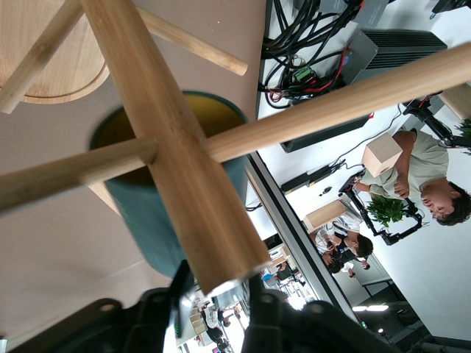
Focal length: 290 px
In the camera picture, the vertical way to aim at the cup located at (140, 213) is up.
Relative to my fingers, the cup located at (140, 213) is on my left.
